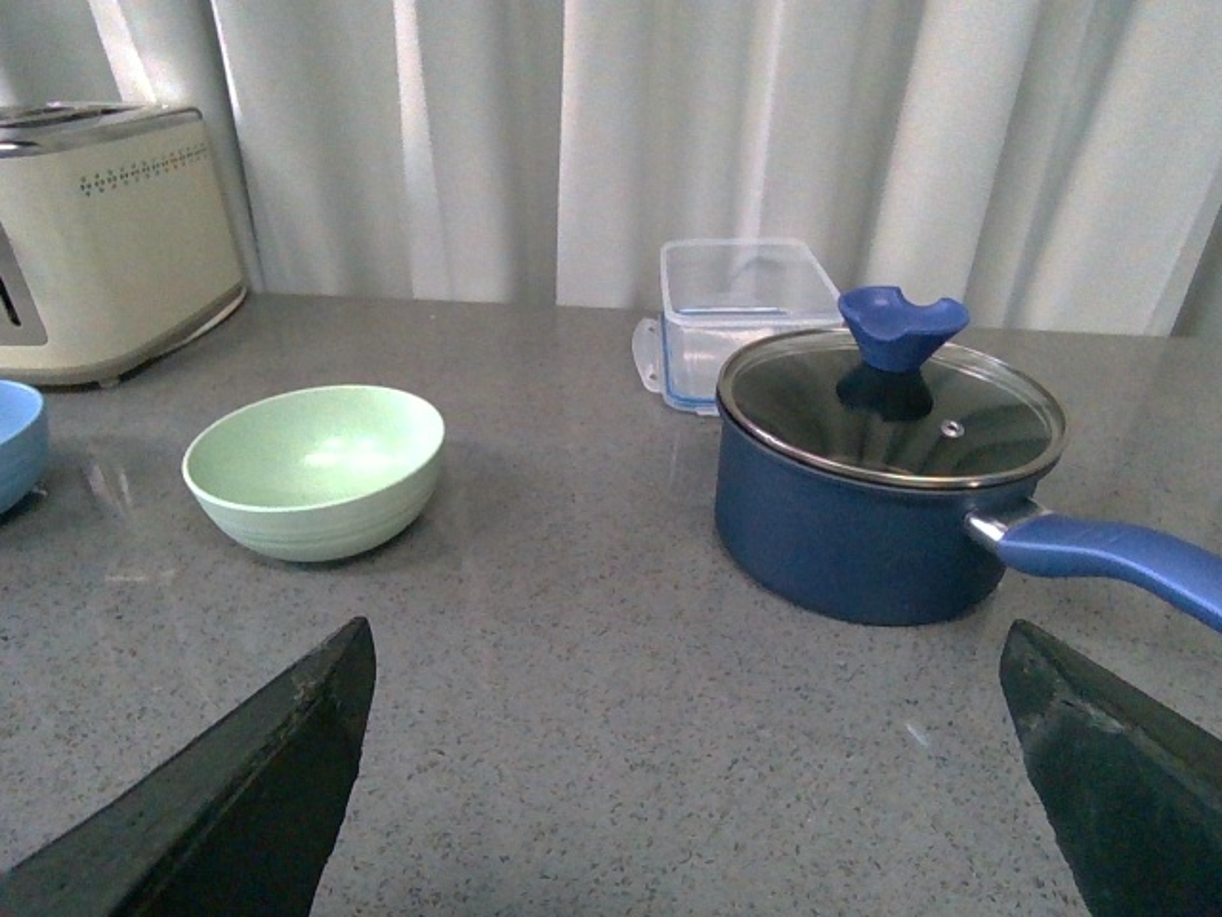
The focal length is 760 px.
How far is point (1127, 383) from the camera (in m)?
0.620
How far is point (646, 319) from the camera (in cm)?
70.4
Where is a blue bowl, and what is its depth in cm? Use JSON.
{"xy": [23, 411], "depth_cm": 45.4}
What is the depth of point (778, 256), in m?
0.723
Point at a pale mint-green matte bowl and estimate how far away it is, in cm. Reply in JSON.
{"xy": [312, 472], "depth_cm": 46.3}
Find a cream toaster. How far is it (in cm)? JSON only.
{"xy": [121, 266], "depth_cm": 58.2}
